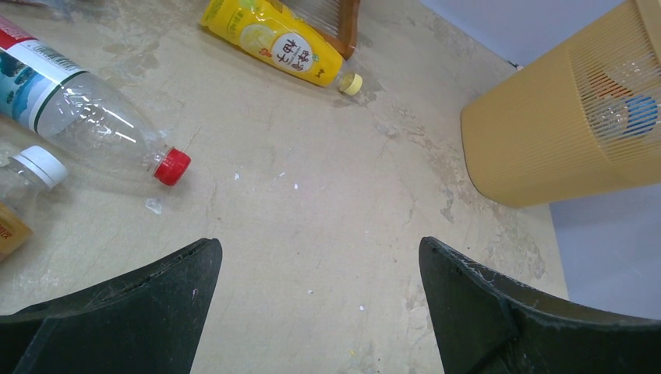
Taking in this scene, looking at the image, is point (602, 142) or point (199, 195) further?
point (602, 142)

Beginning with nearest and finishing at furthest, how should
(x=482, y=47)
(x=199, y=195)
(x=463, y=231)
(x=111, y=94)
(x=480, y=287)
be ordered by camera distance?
(x=480, y=287) < (x=111, y=94) < (x=199, y=195) < (x=463, y=231) < (x=482, y=47)

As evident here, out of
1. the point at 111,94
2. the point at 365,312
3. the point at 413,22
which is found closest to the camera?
the point at 111,94

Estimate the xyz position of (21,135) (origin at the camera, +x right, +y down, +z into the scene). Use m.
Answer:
(-0.256, -0.045, 0.271)

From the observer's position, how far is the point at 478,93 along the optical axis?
720 millimetres

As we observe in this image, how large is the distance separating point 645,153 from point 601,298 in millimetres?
382

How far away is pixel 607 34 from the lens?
0.441 meters

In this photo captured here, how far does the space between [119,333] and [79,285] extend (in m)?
0.244

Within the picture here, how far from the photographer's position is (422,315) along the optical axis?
17.74 inches

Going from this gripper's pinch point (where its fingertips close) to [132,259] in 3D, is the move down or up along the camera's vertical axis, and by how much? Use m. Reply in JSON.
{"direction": "down", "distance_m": 0.036}

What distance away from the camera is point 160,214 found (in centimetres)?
31.1

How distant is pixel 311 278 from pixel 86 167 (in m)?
0.241

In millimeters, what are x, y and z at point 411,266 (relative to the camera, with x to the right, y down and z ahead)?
(105, 105, 465)

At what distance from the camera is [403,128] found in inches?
21.33

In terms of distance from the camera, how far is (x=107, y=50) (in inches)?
12.87

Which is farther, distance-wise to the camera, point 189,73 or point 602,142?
point 602,142

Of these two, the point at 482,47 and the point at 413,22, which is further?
the point at 482,47

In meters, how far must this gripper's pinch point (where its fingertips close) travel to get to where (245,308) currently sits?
0.218

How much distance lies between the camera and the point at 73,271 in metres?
0.264

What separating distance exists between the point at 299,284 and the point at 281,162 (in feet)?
0.466

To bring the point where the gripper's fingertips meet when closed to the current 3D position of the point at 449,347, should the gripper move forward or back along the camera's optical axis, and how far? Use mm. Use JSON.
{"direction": "back", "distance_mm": 38}

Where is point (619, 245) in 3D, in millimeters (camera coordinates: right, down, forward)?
(560, 107, 653)

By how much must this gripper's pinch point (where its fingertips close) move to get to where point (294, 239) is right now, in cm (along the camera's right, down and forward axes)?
(-3.9, 3.1, 23.1)

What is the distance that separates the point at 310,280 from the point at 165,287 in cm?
28.6

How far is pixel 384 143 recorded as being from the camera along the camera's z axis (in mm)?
506

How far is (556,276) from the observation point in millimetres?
675

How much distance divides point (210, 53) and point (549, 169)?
50.0 centimetres
